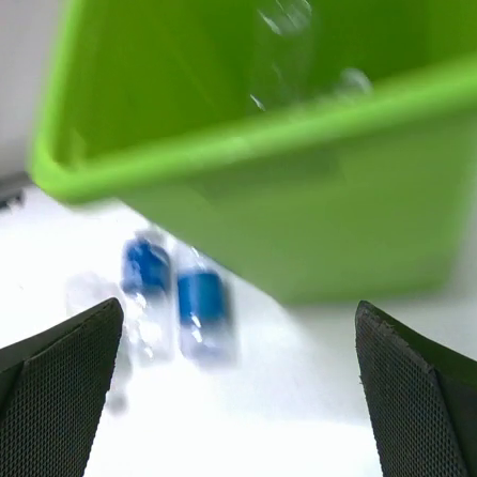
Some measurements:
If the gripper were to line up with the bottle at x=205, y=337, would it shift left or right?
left
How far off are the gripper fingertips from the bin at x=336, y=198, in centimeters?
15.5 cm
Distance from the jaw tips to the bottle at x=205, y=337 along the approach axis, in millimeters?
192 mm
